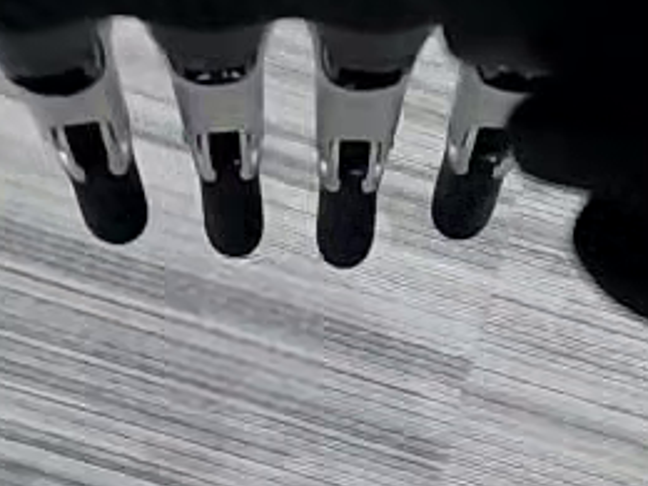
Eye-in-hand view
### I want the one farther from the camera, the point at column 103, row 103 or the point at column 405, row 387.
It would be the point at column 405, row 387.

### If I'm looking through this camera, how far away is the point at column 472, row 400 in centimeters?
60.0 cm or so.

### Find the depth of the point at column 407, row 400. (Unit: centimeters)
Maybe 59.8 cm.

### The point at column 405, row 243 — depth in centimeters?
63.7 cm from the camera.

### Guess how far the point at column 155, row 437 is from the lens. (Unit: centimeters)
Approximately 58.6 cm.

